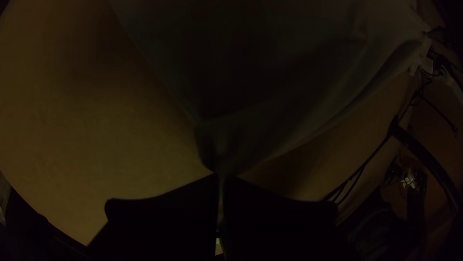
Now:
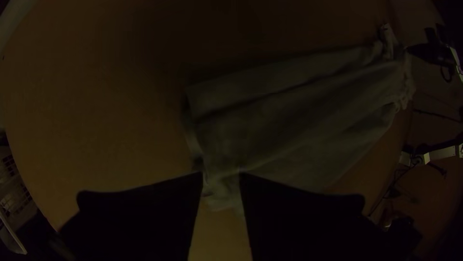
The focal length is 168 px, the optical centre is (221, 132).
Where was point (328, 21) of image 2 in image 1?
out of view
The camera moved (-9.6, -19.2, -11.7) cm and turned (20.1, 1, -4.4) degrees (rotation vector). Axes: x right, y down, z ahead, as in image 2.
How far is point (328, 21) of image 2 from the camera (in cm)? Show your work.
In image 1: out of view, so can't triangulate
Depth by eye: about 15.7 cm
